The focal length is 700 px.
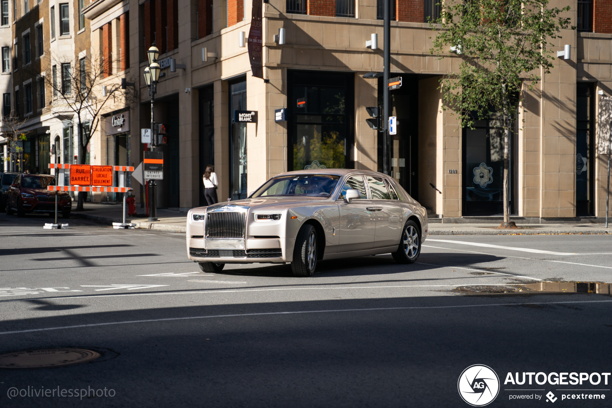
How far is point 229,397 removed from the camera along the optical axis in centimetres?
421

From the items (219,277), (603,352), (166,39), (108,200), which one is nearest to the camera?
(603,352)

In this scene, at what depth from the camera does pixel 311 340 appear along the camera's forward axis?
5758 millimetres

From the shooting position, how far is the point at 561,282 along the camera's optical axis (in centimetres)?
966

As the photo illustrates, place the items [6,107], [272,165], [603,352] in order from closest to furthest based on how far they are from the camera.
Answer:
[603,352], [272,165], [6,107]

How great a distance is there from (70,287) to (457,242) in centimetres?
1065

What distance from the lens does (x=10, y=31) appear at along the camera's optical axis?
54.2m

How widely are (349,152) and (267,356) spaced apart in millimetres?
19528

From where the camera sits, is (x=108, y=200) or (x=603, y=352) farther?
(x=108, y=200)

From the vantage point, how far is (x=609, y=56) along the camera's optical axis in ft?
87.7

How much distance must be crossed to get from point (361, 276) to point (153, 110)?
1468 cm

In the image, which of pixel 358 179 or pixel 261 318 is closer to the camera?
pixel 261 318

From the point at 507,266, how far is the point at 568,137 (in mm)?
16086

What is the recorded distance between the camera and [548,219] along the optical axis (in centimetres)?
2577

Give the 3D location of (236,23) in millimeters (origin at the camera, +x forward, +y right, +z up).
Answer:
(24719, -2453, 6386)

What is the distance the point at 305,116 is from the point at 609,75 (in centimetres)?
1212

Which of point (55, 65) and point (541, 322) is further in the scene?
point (55, 65)

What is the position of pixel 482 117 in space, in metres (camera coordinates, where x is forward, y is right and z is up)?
(23.86, 6.04, 2.96)

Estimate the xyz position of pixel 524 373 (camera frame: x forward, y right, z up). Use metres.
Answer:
(4.80, 1.50, -1.17)

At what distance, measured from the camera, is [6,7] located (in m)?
55.6

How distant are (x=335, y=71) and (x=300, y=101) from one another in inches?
63.3

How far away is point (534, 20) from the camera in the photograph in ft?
71.5

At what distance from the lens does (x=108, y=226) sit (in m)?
22.8
